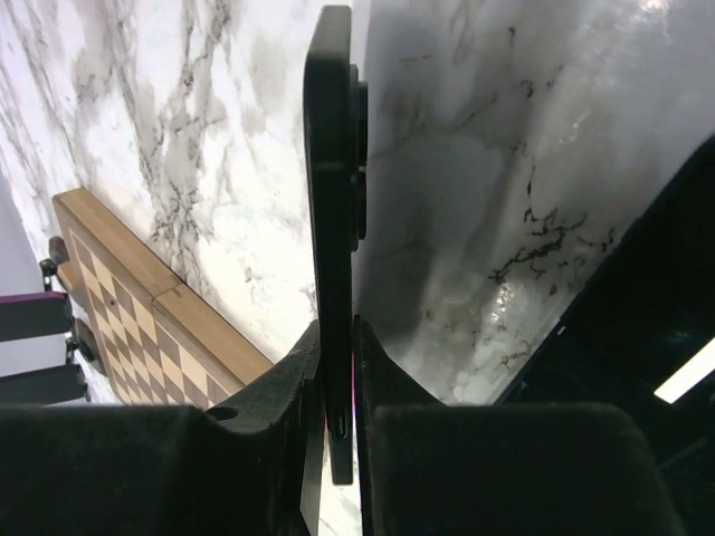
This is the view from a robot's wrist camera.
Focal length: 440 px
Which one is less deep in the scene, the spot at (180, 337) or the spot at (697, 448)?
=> spot at (697, 448)
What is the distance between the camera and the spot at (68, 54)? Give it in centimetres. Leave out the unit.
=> 27.1
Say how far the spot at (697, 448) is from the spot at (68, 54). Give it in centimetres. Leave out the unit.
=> 36.4
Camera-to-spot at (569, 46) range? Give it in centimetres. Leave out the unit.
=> 10.2
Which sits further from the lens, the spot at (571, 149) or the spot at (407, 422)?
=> spot at (571, 149)
